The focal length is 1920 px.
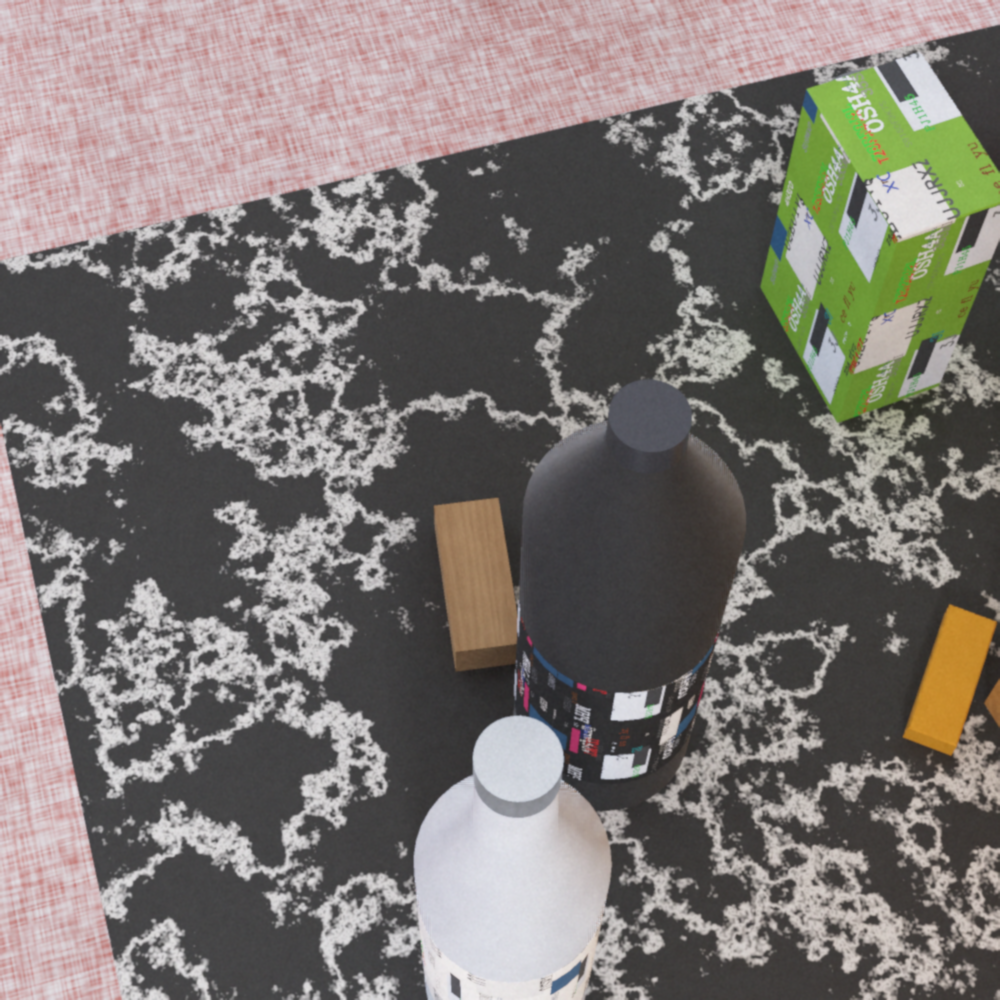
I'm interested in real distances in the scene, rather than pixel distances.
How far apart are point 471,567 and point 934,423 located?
0.271 meters

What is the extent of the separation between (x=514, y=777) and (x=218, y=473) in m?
0.435

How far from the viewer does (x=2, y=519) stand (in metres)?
1.824

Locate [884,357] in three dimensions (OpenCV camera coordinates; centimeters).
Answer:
(19.9, -7.4, 99.7)

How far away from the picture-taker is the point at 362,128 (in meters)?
2.043

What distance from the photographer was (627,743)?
86.0cm

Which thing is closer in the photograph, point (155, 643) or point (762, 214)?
point (155, 643)

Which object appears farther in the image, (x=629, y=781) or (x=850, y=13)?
(x=850, y=13)

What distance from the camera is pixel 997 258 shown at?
3.599ft

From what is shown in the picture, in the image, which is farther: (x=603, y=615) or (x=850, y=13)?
(x=850, y=13)

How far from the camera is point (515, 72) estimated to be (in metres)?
2.080

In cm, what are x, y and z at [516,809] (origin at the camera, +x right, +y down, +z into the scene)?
(0.5, 10.3, 63.8)

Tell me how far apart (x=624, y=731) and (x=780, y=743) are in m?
0.144

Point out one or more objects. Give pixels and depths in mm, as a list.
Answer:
- block (950, 680): 961 mm
- box (881, 234): 909 mm

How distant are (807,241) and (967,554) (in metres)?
0.184

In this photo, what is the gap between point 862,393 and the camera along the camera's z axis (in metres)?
1.025

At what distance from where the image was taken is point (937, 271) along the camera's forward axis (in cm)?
93.7

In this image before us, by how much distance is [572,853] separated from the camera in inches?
27.76
